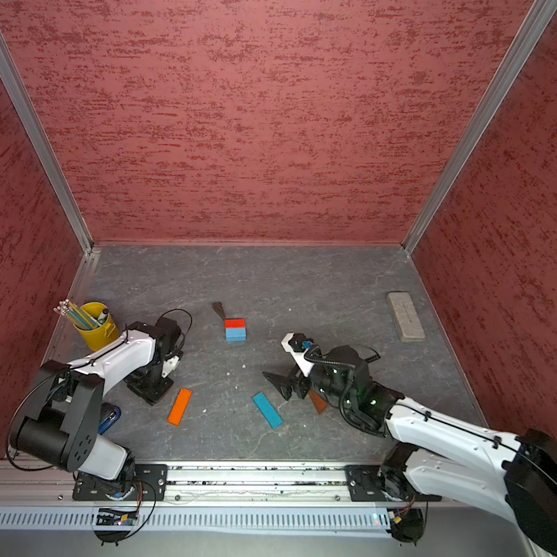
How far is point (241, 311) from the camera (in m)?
1.050
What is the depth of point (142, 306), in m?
1.060
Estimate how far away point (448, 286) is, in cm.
105.0
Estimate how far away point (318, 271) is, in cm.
115.5
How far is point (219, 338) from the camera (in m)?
0.993
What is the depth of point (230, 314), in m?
1.045
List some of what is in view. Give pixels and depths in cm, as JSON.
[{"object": "teal flat block", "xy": [272, 416], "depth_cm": 84.7}, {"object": "orange flat block", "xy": [180, 404], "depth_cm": 86.3}, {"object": "grey rectangular eraser block", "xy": [405, 316], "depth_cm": 101.3}, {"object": "bundle of pencils", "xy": [65, 307], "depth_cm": 84.3}]
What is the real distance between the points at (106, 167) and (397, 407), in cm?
97.9
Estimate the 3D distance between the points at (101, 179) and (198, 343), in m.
0.597
